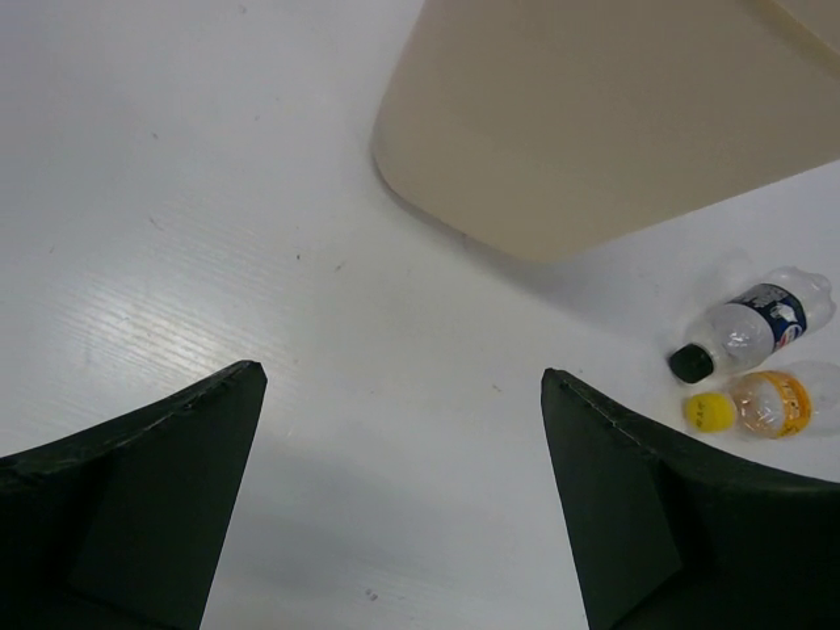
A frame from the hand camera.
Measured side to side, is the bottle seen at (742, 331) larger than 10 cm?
No.
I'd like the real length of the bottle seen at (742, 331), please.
About 15.7 cm.
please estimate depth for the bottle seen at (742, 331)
41.5 cm or so.
